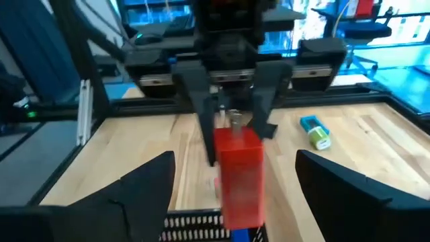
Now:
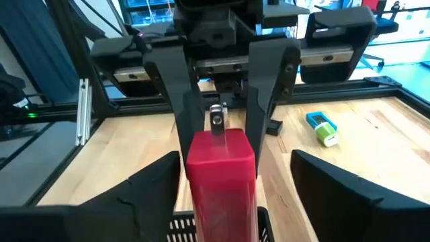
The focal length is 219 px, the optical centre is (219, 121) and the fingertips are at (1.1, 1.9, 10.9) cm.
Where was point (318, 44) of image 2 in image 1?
[306, 62]
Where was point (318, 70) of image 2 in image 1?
[305, 81]
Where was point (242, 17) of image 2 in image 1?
[249, 40]
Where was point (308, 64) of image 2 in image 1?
[298, 77]
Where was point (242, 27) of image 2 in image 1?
[249, 48]
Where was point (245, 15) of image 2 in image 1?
[251, 38]
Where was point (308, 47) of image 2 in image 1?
[298, 64]
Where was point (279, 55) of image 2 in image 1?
[278, 72]
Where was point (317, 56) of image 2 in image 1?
[305, 71]
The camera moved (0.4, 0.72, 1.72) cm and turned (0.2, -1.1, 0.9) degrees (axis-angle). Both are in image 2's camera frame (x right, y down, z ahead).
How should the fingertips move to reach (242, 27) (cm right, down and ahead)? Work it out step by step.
Same point in image 1: (249, 48)
Lens distortion: small
With the camera's turn undone = (249, 48) rotated by (-0.2, 1.1, -0.9) degrees = (252, 48)
Parallax in y = 48 - 27 = 21 px
Pixels from centre = 48 - 121 = -73 px
Depth = (focal length * move down - pixels from centre * move ahead) / parallax = (219 * 0.72 - (-73) * 1.72) / 21 = (157.68 - (-125.56)) / 21 = 283.24 / 21 = 13.5 cm
Right of the camera = (x - centre x) * depth / focal length = (242 - 219) * 13.5 / 219 = 1.4 cm
Down from the camera = (y - centre y) * depth / focal length = (27 - 121) * 13.5 / 219 = -5.8 cm
From the fingertips = (right, down, depth) - fingertips = (1.4, -5.8, 13.5) - (1.1, 1.9, 10.9) = (0.3, -7.7, 2.6) cm
Would closing now pinch that exact spot? no
